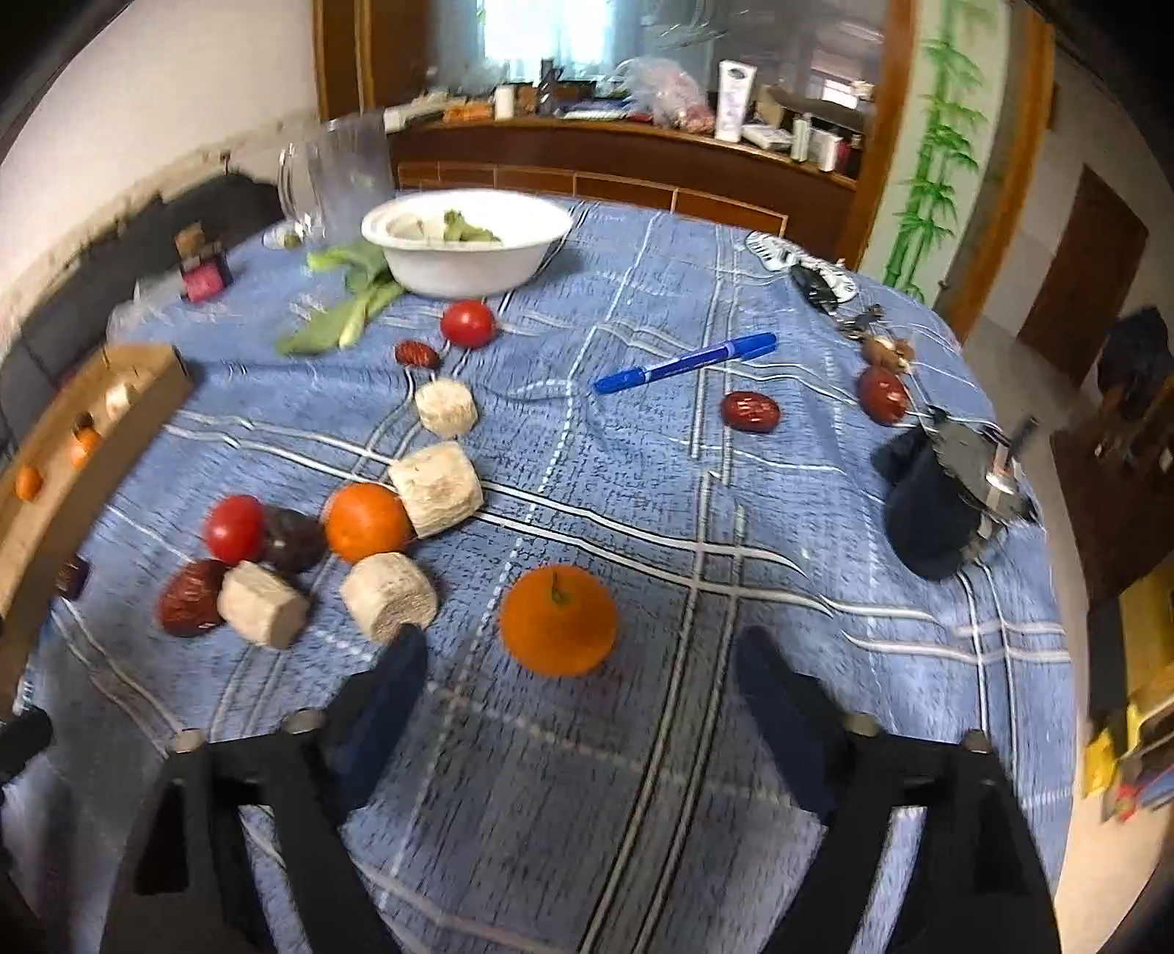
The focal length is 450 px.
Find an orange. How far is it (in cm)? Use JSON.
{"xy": [558, 618], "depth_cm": 12.9}
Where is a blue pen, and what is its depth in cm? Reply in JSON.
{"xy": [682, 361], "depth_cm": 24.3}
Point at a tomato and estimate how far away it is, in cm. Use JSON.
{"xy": [468, 323], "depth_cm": 23.4}
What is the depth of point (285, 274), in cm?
34.3
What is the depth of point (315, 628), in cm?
14.6
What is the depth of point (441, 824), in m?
0.109
